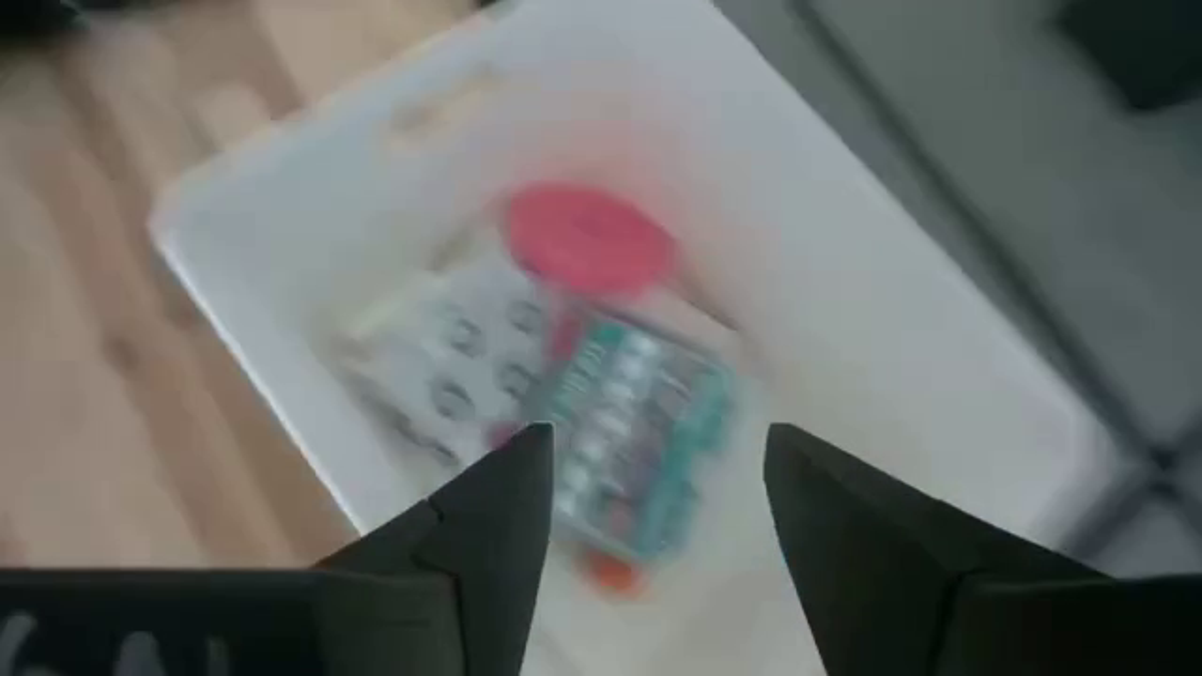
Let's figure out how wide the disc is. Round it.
9cm.

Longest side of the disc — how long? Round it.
15cm.

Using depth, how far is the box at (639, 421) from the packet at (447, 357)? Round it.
16cm.

